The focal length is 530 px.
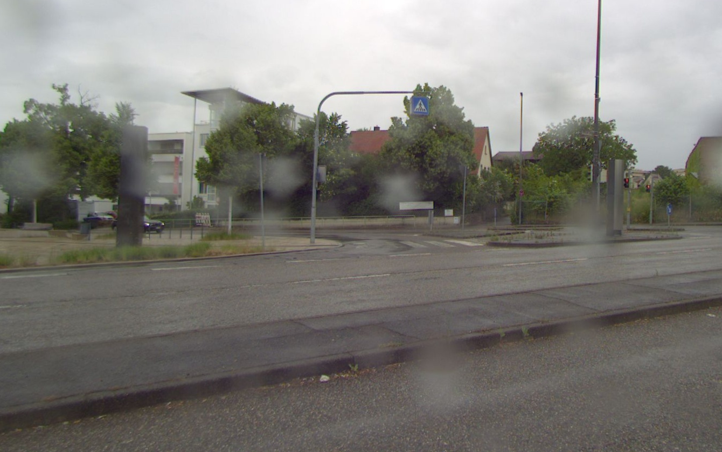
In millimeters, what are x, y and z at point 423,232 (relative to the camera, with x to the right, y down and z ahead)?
(3206, 295, 27235)

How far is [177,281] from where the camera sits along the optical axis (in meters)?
8.99

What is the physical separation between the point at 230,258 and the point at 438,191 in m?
33.4

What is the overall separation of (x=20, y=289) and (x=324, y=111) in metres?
60.8

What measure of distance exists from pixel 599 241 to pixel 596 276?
8141 millimetres

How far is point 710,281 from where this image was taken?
26.9ft

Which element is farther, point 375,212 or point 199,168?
point 375,212

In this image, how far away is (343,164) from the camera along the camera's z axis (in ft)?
164

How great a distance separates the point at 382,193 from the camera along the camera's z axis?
46.8m

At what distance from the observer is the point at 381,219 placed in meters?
46.7

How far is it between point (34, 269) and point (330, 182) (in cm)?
3682

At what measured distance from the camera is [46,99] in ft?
188

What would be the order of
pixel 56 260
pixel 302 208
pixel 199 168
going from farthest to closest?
pixel 302 208
pixel 199 168
pixel 56 260

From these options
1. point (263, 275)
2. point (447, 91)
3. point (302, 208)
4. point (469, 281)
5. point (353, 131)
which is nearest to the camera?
point (469, 281)

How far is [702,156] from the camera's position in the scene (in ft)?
230

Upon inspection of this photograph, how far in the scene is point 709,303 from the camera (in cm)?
718

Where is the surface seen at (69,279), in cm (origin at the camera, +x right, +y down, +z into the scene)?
(-485, 85, 912)

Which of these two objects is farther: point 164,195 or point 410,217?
point 164,195

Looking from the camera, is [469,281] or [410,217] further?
[410,217]

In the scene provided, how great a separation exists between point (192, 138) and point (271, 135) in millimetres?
31553

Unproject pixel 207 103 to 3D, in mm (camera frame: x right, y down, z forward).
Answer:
(-20672, -15884, 71794)

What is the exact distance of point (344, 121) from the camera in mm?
68809

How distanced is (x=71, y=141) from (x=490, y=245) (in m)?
54.1
